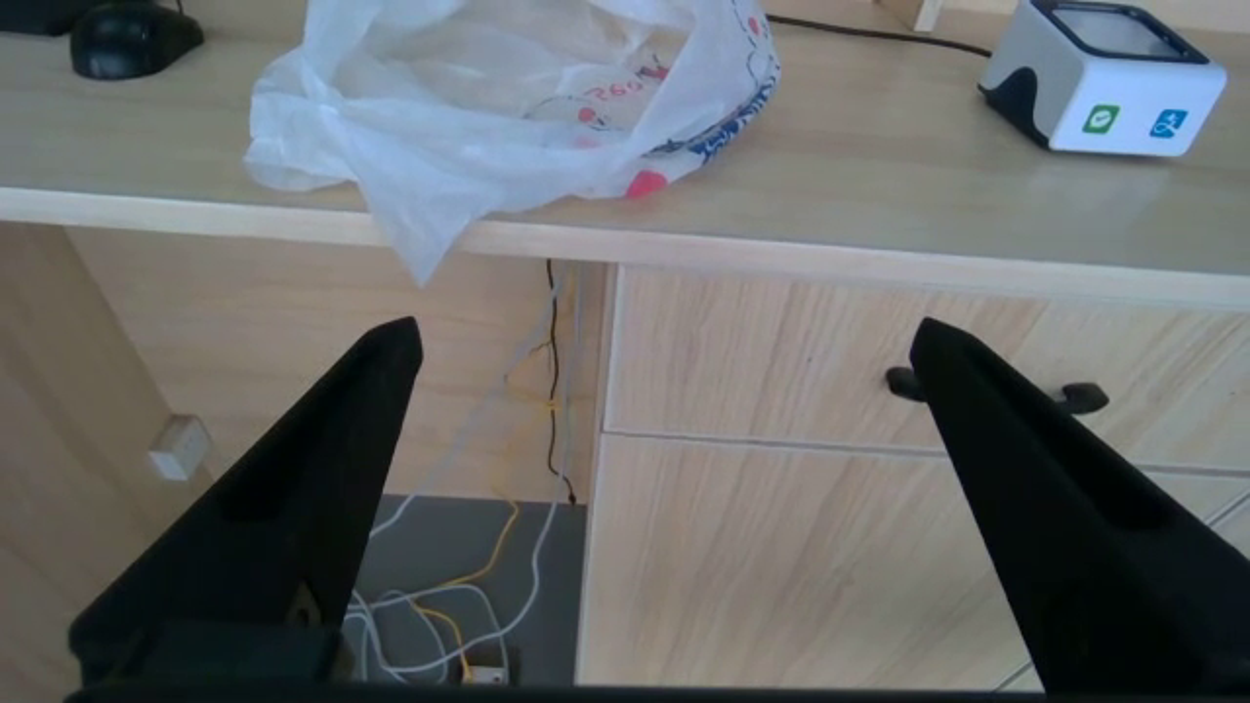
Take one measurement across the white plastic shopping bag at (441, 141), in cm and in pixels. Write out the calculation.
Actual span ≈ 23.6 cm
Opposite edges: (252, 141), (729, 141)
Span in the image = 729 - 252 = 477 px
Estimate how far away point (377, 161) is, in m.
0.267
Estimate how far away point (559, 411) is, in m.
1.051
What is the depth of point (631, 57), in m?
0.483
